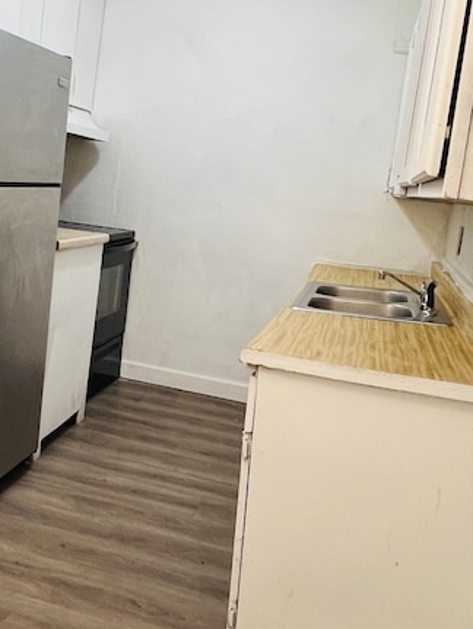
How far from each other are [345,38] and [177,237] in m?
1.51

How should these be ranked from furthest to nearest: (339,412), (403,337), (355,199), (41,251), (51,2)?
(355,199), (51,2), (41,251), (403,337), (339,412)

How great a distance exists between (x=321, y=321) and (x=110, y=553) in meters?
1.09

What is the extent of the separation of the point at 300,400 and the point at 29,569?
113 centimetres

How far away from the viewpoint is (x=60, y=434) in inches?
132

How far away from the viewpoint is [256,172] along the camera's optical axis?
13.3 feet

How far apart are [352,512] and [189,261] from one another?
2.57 metres

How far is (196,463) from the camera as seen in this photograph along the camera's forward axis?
3284mm

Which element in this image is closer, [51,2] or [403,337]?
[403,337]

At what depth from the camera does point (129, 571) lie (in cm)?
233

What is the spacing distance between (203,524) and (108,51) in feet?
9.52

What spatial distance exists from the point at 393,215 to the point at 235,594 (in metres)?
2.59

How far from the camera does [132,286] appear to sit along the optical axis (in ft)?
14.1

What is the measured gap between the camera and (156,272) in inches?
167

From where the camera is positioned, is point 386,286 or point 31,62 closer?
point 31,62

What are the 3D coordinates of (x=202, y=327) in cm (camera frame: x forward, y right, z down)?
(425, -22, 7)

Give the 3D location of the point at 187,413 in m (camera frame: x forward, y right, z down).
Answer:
(3.93, -0.29, 0.56)

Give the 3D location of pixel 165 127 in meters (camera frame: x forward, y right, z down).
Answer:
(4.09, -0.44, -1.16)

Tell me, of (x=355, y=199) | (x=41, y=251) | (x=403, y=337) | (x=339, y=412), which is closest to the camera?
(x=339, y=412)

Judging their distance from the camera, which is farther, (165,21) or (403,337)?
(165,21)

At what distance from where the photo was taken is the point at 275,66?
12.9 ft

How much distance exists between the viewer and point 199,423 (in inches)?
150

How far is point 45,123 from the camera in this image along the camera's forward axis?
2.51m
